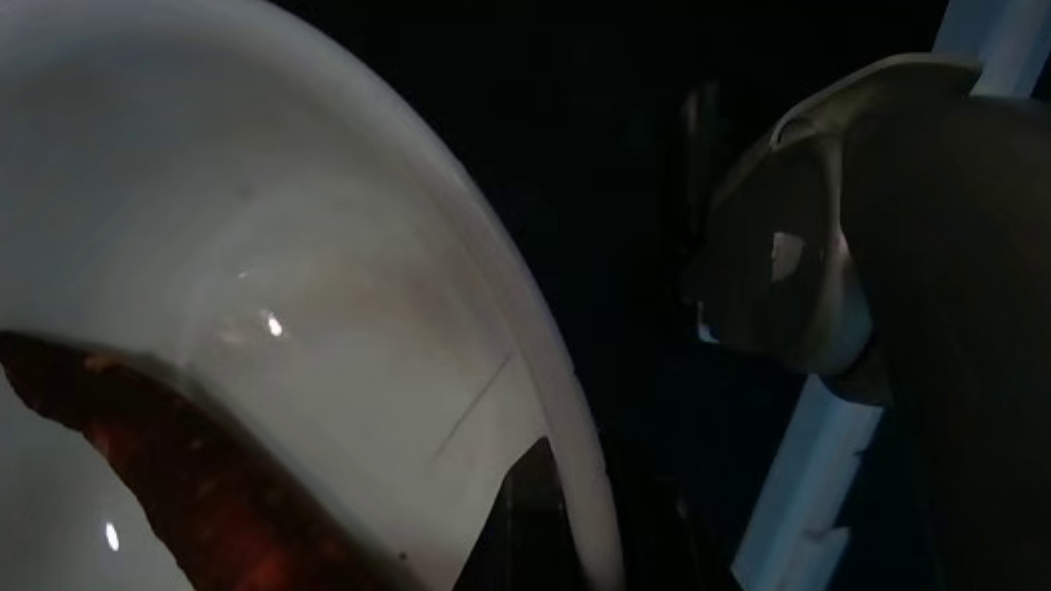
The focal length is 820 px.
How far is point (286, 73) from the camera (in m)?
0.079
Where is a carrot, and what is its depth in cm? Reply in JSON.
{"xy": [278, 573], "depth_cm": 13.4}
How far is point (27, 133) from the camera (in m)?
0.109
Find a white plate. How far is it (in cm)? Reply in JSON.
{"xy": [135, 161], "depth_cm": 11.9}
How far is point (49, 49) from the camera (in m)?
0.093
